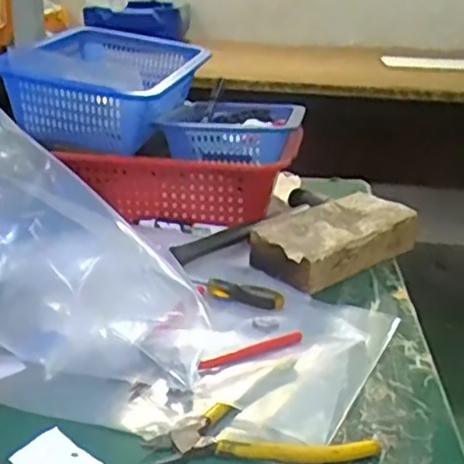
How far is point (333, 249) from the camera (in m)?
0.71
